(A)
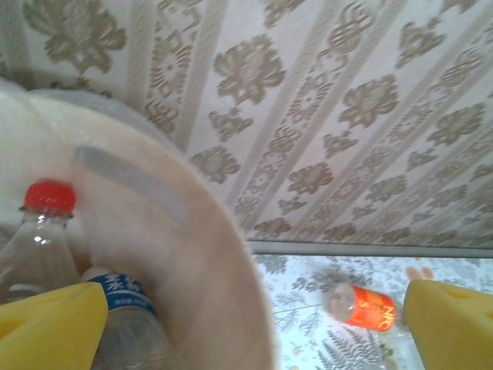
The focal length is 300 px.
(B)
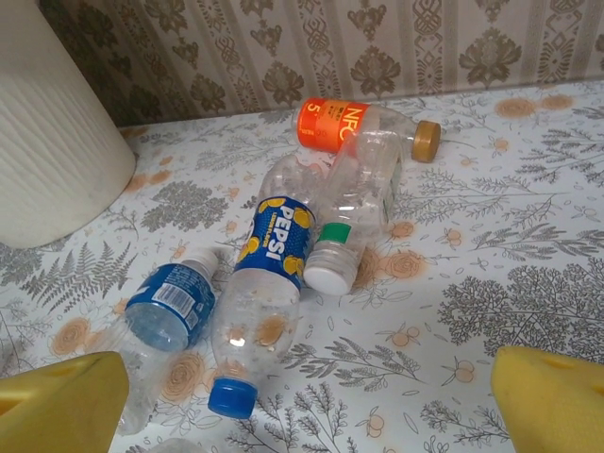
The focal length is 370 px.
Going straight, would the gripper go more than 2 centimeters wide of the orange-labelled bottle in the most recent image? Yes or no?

yes

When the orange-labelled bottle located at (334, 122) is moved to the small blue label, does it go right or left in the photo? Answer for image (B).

left

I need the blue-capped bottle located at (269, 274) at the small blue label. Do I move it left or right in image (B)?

left

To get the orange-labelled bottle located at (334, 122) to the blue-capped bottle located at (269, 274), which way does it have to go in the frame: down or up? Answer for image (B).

down

